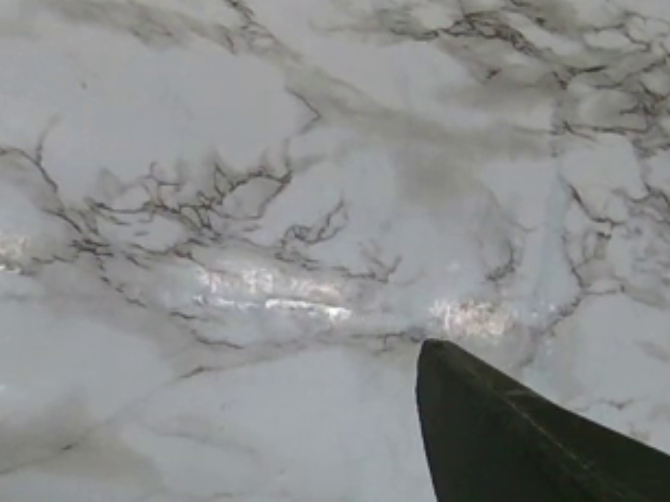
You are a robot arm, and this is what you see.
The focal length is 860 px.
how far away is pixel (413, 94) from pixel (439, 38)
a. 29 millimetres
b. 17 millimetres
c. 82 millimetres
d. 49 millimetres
a
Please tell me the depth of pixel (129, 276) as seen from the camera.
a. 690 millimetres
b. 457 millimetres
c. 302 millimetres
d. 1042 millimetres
c
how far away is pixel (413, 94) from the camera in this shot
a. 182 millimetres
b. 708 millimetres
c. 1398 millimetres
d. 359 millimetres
d
